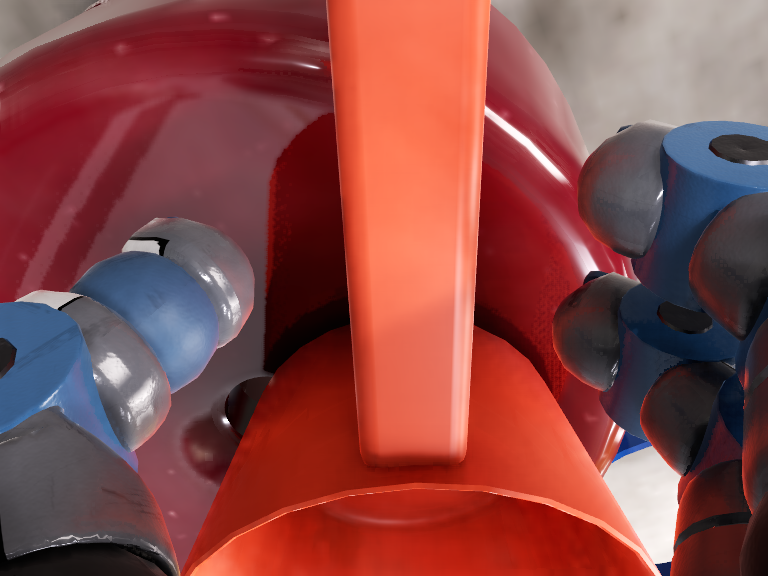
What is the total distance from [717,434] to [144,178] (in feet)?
0.574

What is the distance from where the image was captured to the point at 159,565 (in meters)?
0.068

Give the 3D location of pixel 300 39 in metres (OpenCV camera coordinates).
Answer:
(-0.024, -0.071, 0.177)

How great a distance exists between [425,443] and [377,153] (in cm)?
7.0

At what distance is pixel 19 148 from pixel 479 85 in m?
0.156

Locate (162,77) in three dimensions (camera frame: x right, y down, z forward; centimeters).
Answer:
(-6.4, -6.0, 17.9)

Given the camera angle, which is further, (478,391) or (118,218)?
(118,218)

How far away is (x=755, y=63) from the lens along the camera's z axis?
0.587 metres

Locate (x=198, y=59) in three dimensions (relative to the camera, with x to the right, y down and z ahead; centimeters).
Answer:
(-5.3, -6.5, 17.7)

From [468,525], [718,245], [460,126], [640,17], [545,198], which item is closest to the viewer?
[718,245]

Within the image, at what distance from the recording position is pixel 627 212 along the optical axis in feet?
0.301

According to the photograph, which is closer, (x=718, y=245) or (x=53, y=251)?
(x=718, y=245)

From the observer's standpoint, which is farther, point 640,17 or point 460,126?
point 640,17

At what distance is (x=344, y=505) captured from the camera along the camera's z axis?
278mm

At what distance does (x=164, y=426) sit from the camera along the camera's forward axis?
258mm

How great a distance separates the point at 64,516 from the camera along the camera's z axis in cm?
6.0

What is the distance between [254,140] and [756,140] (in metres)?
0.142

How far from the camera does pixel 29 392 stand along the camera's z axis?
7.2cm

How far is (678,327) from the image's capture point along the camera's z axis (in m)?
0.103

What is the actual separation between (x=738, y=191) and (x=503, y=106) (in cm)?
12.1

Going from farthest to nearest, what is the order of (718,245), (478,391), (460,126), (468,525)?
(468,525), (478,391), (460,126), (718,245)

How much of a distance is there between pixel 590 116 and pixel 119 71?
1.725 ft

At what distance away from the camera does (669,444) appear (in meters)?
0.098
